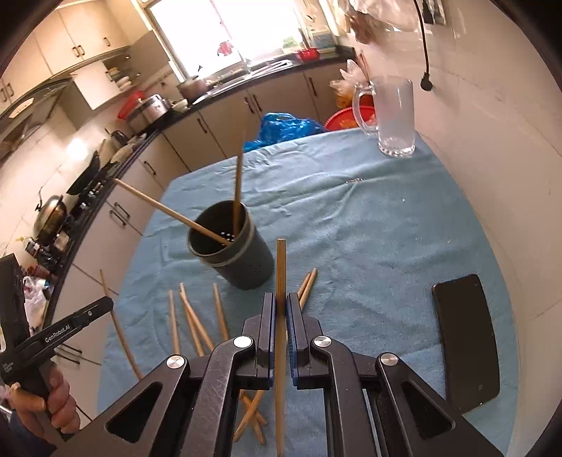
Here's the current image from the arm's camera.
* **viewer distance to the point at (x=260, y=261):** 27 cm.
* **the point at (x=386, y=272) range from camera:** 24 cm.
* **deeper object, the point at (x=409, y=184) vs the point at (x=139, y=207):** The point at (x=139, y=207).
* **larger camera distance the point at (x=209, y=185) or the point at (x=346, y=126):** The point at (x=346, y=126).
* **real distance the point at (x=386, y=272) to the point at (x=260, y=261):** 16 cm.
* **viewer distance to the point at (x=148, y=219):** 117 cm.
